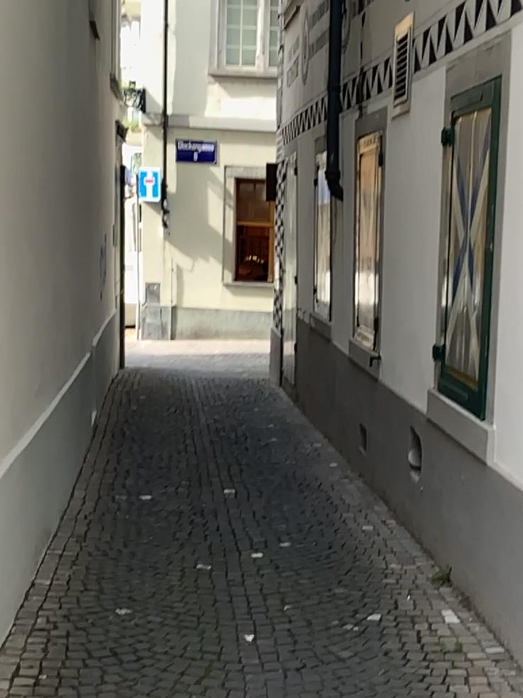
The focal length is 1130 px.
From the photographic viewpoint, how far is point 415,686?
435 centimetres

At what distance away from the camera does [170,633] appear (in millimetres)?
4950

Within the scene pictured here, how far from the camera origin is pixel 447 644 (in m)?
4.81

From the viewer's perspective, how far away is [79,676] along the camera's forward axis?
4.41 m

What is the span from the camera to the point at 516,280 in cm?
463

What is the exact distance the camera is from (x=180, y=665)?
4.59 metres

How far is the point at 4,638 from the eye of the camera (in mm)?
4650
